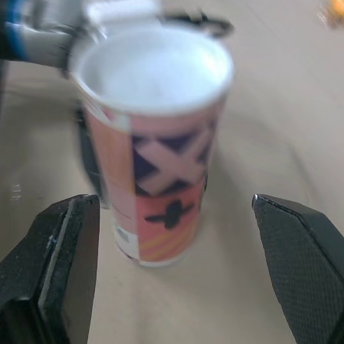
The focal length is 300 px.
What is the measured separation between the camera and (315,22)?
1.623 feet

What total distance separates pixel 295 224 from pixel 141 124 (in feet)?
0.22

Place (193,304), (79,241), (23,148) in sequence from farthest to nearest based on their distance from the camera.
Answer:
(23,148)
(193,304)
(79,241)

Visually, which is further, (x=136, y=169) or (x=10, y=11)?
(x=10, y=11)

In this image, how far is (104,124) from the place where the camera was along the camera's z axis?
0.408 ft

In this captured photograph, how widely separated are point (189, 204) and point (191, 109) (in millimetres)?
69

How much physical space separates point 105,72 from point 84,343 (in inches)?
4.12

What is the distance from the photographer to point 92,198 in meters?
0.09

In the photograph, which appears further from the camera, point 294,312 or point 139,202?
point 139,202

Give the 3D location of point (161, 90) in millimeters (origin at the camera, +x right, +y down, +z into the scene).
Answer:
(-5, -35, 131)

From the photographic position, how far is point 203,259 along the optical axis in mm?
227

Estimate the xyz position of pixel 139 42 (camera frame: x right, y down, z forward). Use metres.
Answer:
(-0.015, -0.061, 0.142)

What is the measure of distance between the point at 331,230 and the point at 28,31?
10.86 inches

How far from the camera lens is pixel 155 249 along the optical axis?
0.20 m

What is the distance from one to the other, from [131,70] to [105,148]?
3.7 centimetres

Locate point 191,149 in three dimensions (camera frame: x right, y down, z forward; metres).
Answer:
(0.008, -0.010, 0.136)

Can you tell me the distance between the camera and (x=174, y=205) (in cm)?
16.3

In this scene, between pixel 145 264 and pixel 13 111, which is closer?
pixel 145 264

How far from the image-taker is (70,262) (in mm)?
62

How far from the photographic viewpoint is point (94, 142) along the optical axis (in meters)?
0.14

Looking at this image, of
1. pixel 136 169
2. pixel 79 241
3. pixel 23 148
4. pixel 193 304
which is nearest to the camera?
pixel 79 241

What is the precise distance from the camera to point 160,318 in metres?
0.20
